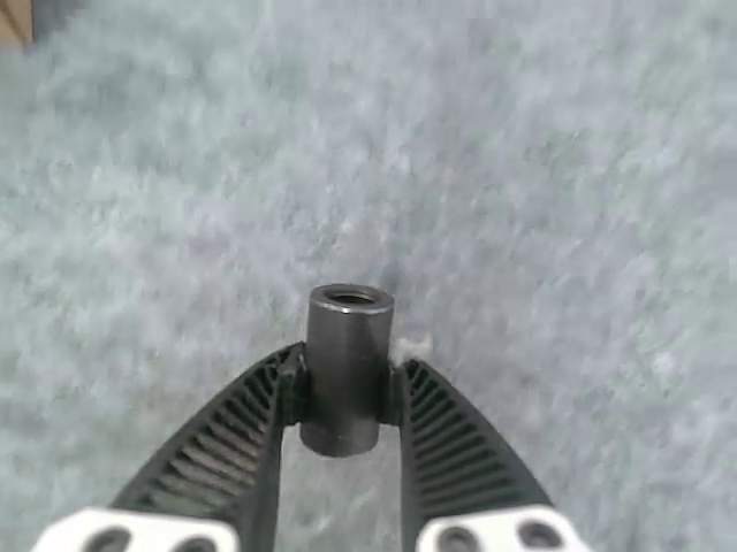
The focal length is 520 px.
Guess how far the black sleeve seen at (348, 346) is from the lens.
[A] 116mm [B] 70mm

A

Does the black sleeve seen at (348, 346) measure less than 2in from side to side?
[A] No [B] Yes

B

